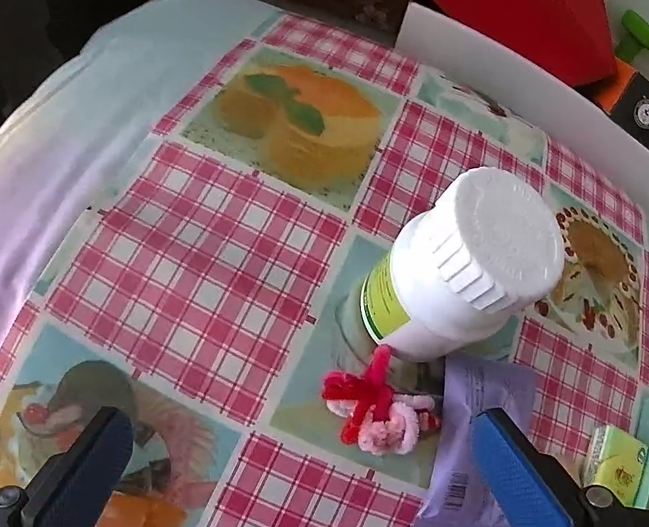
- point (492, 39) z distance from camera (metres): 0.304
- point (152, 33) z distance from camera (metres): 0.267
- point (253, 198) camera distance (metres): 0.219
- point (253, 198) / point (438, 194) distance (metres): 0.116
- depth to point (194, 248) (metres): 0.200
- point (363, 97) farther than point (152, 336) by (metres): 0.090
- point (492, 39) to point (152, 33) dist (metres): 0.291
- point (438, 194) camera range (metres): 0.249
